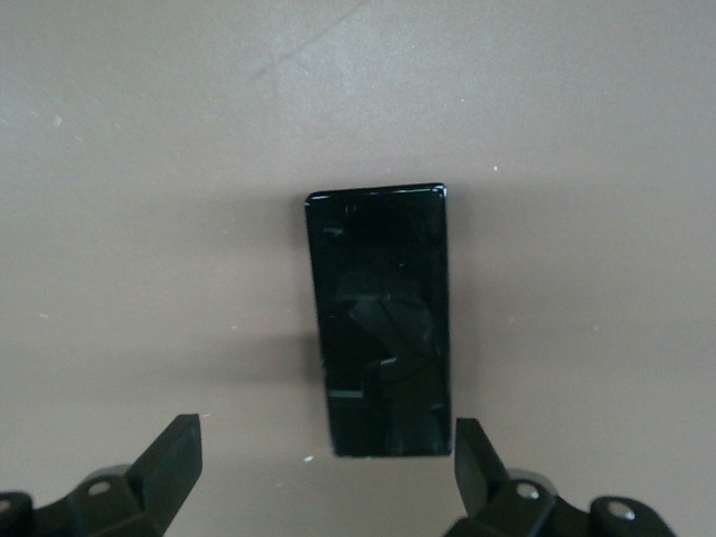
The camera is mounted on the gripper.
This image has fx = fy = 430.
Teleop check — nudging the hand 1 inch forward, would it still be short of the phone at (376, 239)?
Yep.
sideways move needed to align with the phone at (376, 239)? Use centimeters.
Roughly 1.9 centimeters to the right.
